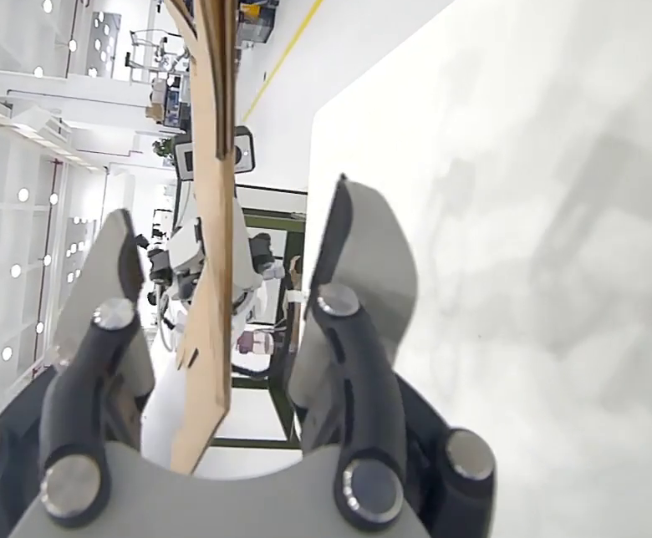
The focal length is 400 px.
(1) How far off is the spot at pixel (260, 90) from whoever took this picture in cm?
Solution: 400.0 centimetres
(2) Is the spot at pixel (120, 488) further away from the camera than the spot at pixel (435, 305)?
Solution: no
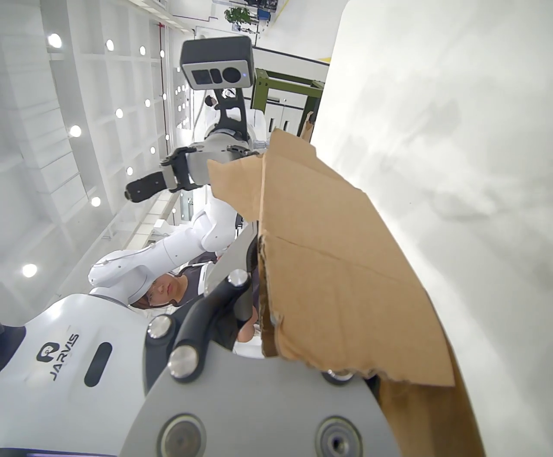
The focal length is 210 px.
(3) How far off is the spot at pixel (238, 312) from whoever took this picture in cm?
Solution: 8.0 centimetres
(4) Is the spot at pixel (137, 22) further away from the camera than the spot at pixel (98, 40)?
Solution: yes
